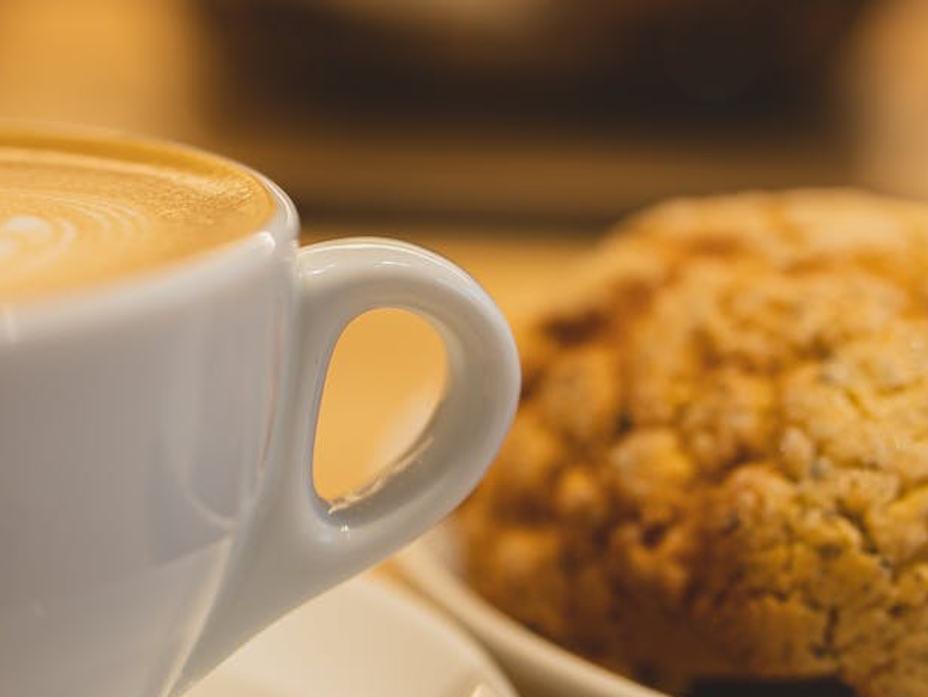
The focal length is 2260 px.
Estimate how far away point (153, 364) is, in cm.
22.3
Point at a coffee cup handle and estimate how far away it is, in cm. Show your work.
Position in the image: (407, 485)
Edge pixels: (174, 696), (457, 267)
Size in the image = √((457 − 174)² + (696 − 267)²) = 514 px
True size ≈ 5.9 cm
Distance = focal length × true size / size in the image = 2260 × 5.9 / 514 = 25.9 cm
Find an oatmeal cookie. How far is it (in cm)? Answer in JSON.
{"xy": [836, 449], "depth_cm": 27.4}
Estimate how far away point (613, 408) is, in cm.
29.6
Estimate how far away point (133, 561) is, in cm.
23.0
